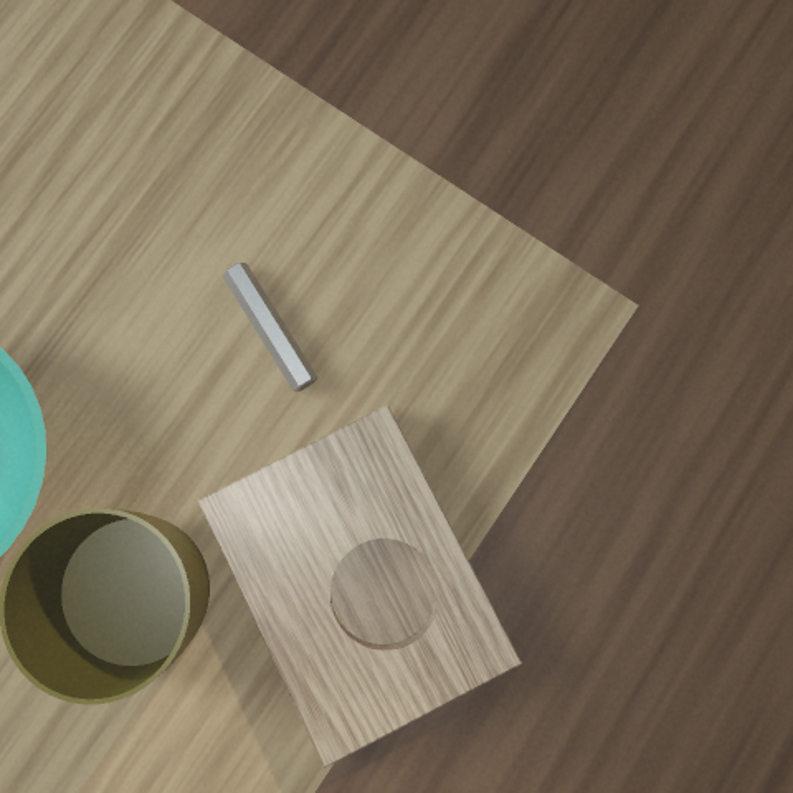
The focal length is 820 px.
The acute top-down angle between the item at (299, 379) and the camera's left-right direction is 58 degrees.
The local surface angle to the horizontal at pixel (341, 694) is 0 degrees.
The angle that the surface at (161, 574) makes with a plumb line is 90 degrees.
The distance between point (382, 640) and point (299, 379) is 0.086 m.
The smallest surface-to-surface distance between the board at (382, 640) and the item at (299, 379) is 0.018 m.
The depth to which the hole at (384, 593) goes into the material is 0.012 m.
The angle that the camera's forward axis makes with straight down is 10 degrees.
